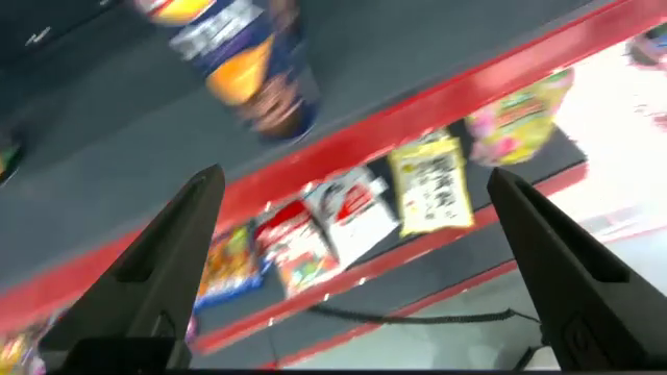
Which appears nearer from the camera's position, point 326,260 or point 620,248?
point 326,260

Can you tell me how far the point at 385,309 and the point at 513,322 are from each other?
378 millimetres

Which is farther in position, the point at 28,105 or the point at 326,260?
the point at 326,260

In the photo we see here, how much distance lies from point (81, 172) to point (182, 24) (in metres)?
0.29

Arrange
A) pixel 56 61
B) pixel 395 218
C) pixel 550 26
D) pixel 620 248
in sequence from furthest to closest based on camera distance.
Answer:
pixel 620 248 → pixel 395 218 → pixel 56 61 → pixel 550 26

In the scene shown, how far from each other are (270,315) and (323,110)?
51.9 centimetres

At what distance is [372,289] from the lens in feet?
3.40

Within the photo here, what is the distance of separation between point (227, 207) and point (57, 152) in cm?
26.7

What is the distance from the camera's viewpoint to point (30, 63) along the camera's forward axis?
17.83 inches

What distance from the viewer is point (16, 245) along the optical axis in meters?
0.37

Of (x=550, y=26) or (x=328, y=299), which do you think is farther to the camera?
(x=328, y=299)

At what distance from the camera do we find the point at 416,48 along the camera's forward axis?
1.034ft

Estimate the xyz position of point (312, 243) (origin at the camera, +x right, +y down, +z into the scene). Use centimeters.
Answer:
(-4.1, 9.6, 68.4)

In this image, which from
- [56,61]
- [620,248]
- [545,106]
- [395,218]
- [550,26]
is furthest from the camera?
[620,248]

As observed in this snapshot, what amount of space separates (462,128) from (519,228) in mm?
674

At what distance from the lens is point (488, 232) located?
3.314 ft

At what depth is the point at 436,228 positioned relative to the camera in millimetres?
641

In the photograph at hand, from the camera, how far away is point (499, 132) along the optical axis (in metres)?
0.60

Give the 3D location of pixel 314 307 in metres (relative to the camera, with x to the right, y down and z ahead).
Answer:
(-0.057, 0.348, 1.058)

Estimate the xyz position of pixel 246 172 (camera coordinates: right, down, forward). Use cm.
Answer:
(-7.9, -2.1, 31.4)

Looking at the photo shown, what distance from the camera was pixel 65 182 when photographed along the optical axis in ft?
1.28

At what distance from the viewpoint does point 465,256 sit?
1.00 meters

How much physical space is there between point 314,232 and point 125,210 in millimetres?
386
